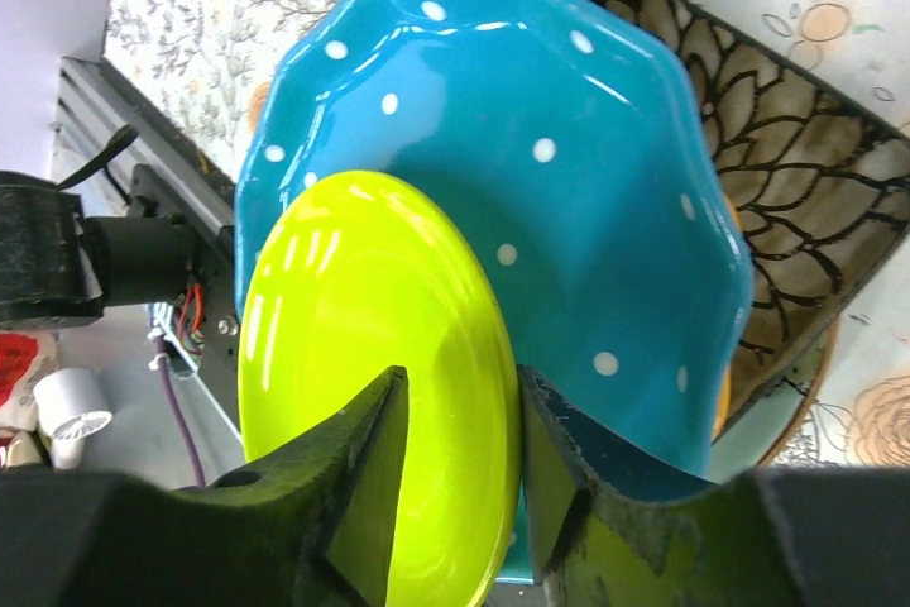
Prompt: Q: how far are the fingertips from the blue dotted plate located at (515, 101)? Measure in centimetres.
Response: Around 8 centimetres, I'd say.

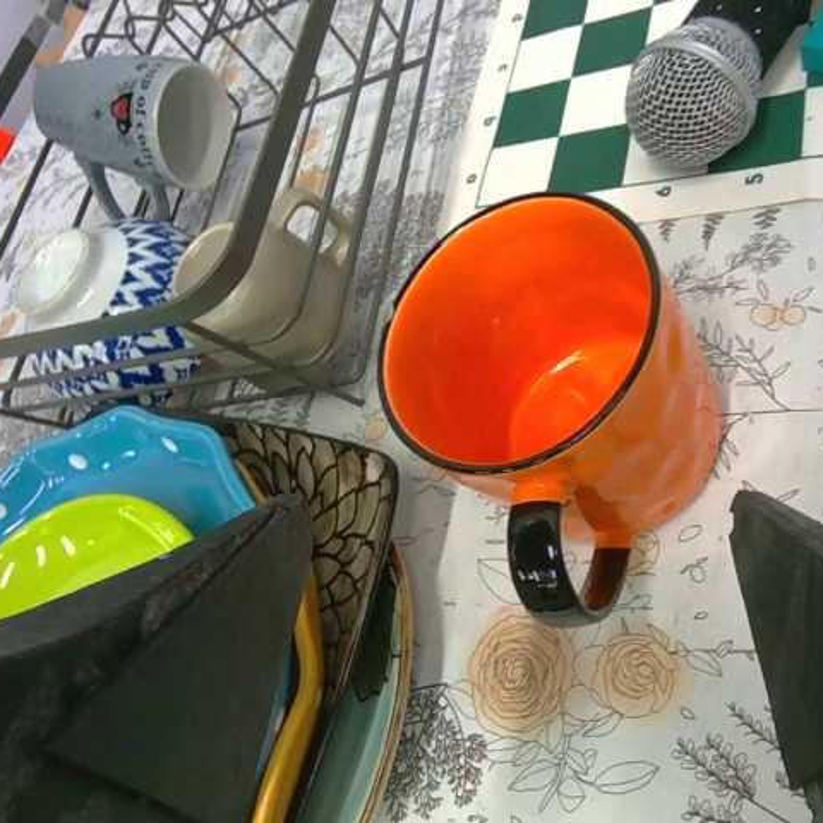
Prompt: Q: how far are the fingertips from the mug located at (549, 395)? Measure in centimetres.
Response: Around 14 centimetres, I'd say.

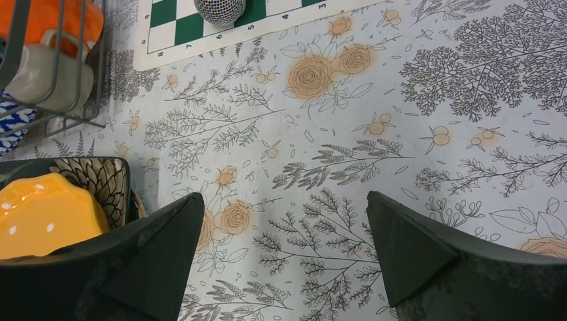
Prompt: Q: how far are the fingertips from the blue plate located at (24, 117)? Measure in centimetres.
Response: Around 34 centimetres, I'd say.

